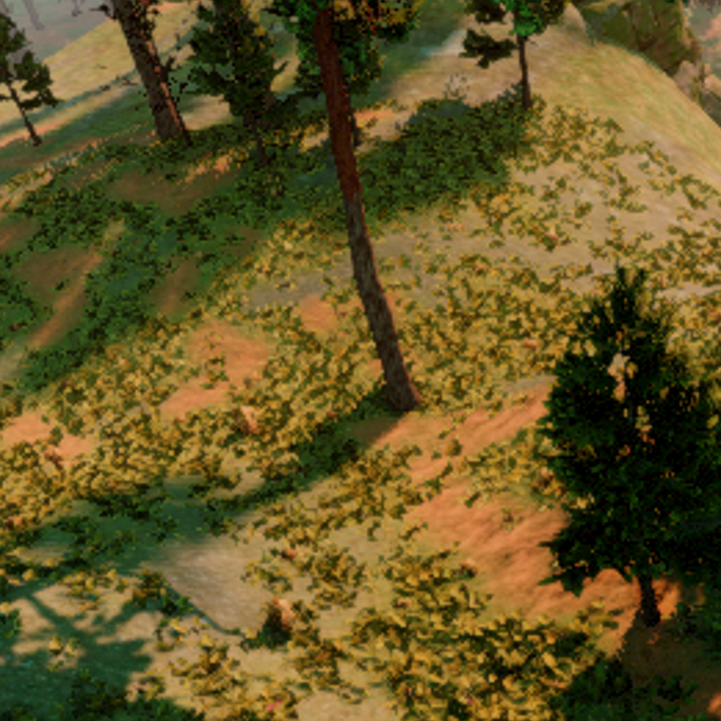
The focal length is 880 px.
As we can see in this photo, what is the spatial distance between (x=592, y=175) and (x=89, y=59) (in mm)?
39631

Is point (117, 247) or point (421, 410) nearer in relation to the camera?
point (421, 410)

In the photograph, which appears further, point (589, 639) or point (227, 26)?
point (227, 26)

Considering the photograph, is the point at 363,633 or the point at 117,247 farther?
the point at 117,247

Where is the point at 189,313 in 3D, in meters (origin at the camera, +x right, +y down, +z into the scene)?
(-4.94, -1.27, 28.78)

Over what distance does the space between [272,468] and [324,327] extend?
637cm

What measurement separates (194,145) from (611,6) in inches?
810

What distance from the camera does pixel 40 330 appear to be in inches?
1178

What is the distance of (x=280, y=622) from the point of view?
1689cm

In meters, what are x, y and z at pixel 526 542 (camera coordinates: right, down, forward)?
(3.34, 3.67, 17.08)

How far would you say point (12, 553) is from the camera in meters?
17.7

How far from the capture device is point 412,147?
33987 millimetres

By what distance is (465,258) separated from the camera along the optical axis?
94.6 ft

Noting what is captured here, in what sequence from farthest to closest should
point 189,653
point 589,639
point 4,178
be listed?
point 4,178, point 189,653, point 589,639

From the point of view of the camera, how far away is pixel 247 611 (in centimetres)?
1711

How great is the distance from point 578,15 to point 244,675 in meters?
36.8

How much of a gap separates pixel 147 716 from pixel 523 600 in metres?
6.48

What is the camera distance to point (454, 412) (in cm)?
2344

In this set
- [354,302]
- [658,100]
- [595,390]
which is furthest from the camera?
[658,100]

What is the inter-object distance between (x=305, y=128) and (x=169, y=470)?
1861 cm

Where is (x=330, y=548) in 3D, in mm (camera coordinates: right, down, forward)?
(-551, 4115, 19206)

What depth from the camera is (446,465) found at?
2149 cm

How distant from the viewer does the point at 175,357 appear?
2754 centimetres
